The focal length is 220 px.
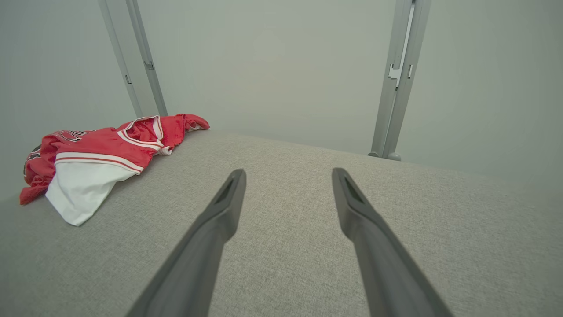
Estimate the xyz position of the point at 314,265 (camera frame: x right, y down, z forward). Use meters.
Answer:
(0.034, 0.107, 0.213)

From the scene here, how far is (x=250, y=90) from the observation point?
2.436 ft

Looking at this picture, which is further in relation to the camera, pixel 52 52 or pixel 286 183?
pixel 52 52

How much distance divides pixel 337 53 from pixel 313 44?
0.07 m

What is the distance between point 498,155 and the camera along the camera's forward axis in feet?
1.74

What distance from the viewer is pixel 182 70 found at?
82.5cm

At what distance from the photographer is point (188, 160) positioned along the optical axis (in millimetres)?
406

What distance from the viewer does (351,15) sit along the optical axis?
1.700 feet

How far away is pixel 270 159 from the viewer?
39.4 cm

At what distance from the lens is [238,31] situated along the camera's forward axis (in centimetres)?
65.5

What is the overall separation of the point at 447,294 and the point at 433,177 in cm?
19.5

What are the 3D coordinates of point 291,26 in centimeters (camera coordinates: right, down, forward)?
(3.2, -35.8, 58.7)

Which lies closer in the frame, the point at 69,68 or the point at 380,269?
the point at 380,269

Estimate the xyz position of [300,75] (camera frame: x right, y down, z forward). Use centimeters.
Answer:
(6.0, -24.5, 64.8)

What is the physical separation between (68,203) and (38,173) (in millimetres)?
116

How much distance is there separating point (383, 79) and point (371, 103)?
0.07m

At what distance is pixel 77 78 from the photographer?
77.1 cm

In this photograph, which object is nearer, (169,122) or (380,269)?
(380,269)

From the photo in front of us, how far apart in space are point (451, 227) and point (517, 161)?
1.616ft

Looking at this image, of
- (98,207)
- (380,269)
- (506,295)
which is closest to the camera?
(380,269)

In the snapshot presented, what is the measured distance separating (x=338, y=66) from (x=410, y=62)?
0.17m

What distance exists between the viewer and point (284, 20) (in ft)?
1.92

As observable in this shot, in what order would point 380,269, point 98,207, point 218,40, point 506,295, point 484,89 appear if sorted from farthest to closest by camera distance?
point 218,40 → point 484,89 → point 98,207 → point 506,295 → point 380,269
